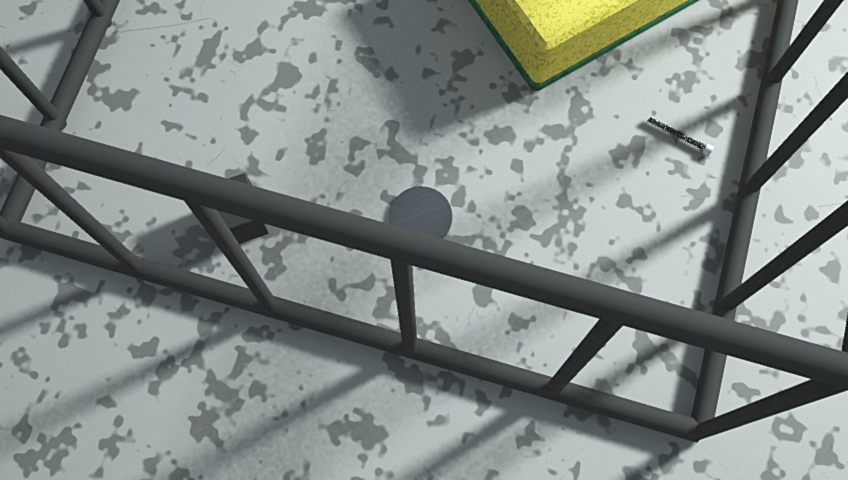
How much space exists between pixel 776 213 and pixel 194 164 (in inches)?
8.77

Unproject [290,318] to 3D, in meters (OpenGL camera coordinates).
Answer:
(-0.048, -0.028, -0.332)

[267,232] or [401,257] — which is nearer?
[401,257]

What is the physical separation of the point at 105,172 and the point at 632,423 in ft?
0.649

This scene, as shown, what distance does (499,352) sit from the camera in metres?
0.336

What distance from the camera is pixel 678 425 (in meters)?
0.319

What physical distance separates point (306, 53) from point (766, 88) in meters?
0.180

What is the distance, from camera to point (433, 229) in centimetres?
34.8

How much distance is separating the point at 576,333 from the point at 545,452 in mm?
44

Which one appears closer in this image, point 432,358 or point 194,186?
point 194,186

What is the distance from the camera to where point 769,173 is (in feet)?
1.071

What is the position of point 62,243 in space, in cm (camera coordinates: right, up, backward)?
(-13.2, -0.1, -34.0)

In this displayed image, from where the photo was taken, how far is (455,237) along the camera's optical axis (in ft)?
1.146

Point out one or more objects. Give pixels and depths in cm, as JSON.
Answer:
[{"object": "coin", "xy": [422, 211], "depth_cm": 35.0}]

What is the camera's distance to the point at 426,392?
0.332 metres

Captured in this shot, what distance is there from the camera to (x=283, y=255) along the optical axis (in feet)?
1.140

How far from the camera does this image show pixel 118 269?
0.338 meters

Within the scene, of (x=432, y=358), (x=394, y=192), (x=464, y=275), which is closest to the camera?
(x=464, y=275)
